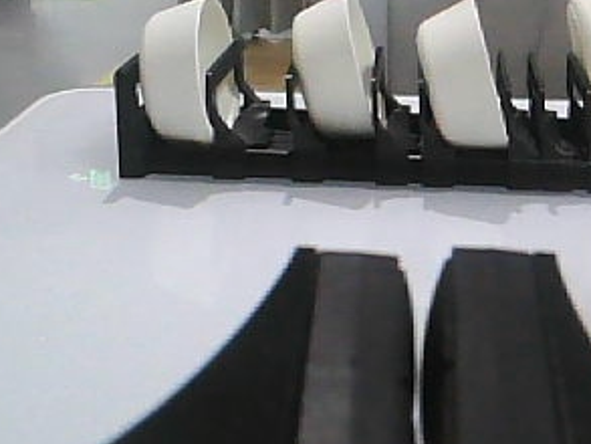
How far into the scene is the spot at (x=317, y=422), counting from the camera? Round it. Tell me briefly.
Somewhere near 3 inches.
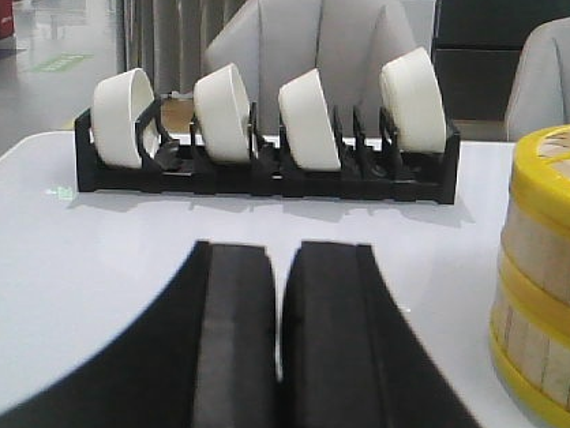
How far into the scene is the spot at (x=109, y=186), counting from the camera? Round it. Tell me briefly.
Somewhere near 28 inches.
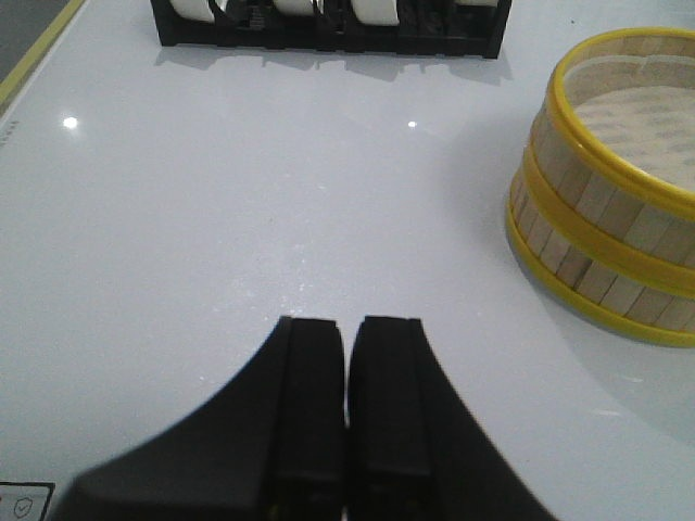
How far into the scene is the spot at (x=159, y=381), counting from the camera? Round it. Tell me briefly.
Somewhere near 14 inches.
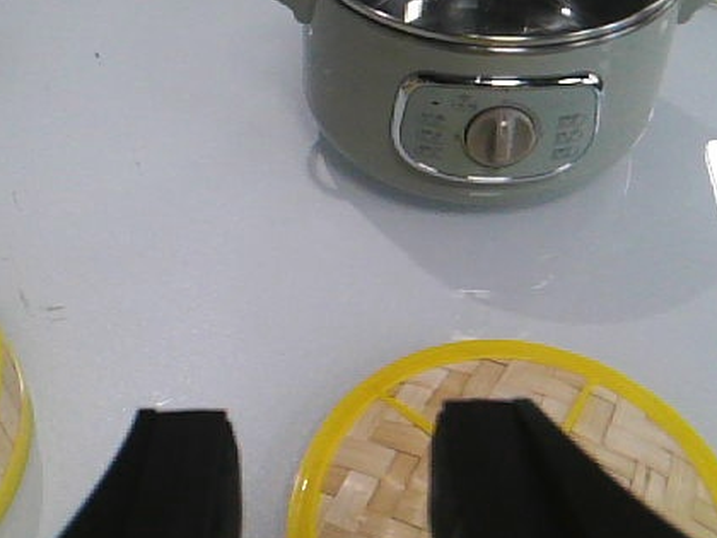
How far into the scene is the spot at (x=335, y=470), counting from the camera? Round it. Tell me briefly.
Somewhere near 17 inches.
